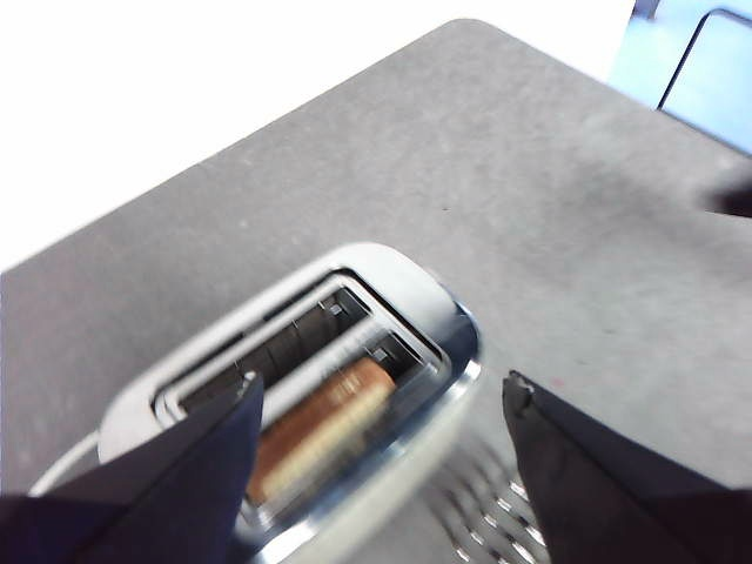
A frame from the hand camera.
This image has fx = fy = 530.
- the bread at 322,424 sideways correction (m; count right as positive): -0.034
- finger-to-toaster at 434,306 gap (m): 0.261
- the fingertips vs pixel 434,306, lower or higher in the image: lower
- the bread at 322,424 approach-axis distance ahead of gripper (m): 0.134
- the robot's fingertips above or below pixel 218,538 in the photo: above
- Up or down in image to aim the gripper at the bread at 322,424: down
